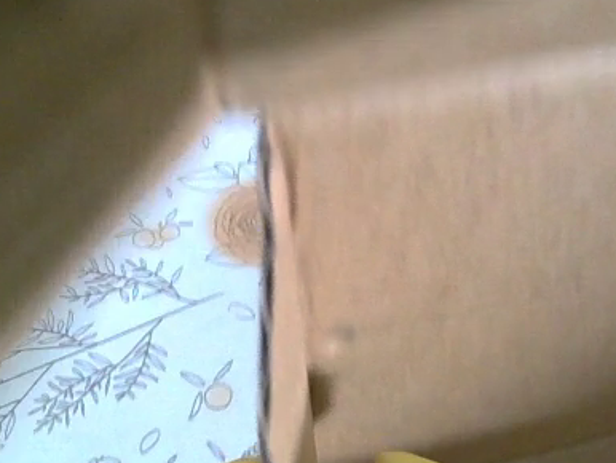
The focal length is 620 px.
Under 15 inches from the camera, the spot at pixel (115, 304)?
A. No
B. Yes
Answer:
B
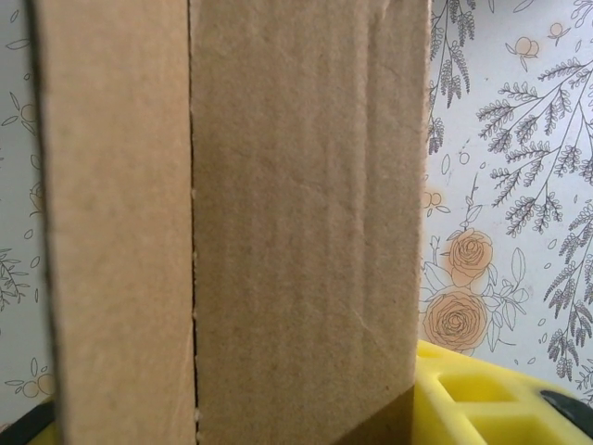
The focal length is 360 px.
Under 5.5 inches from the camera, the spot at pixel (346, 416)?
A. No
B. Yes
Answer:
B
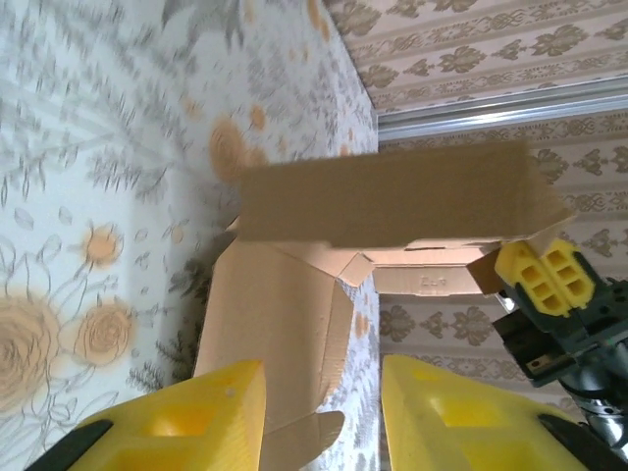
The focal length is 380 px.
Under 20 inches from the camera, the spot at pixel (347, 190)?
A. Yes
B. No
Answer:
A
